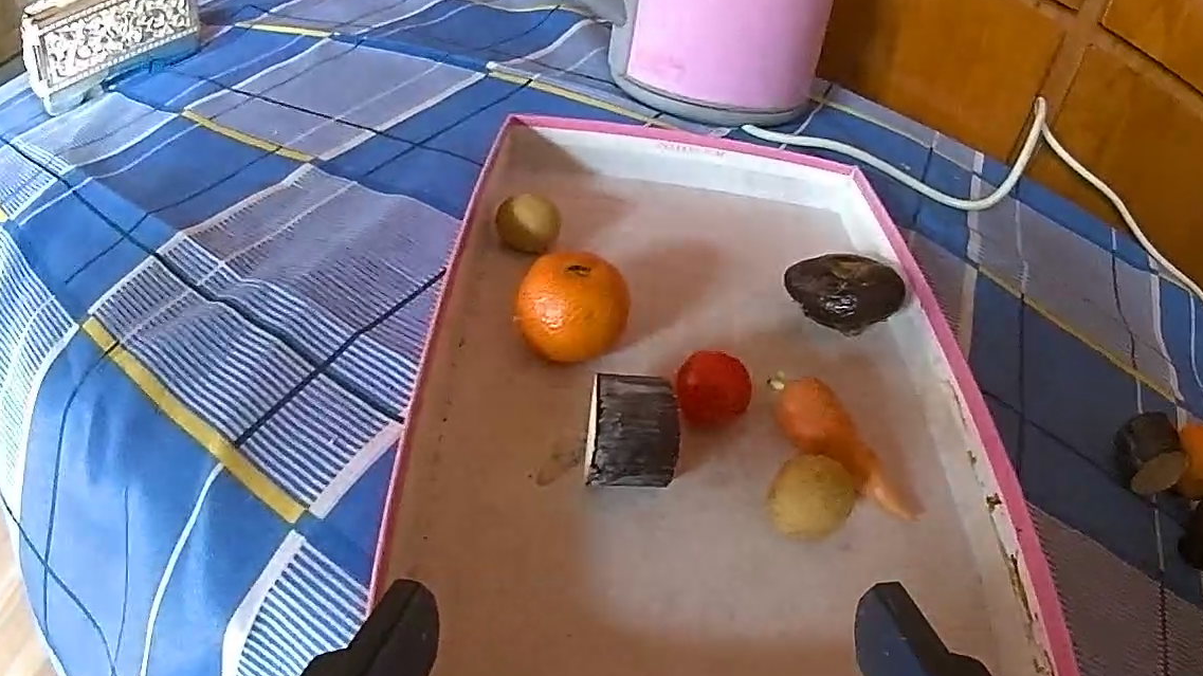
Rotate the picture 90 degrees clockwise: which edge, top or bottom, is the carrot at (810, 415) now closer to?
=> bottom
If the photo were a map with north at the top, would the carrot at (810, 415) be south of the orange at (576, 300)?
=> yes
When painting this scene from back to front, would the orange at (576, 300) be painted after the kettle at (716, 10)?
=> yes
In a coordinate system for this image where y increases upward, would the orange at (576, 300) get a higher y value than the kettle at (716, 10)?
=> no
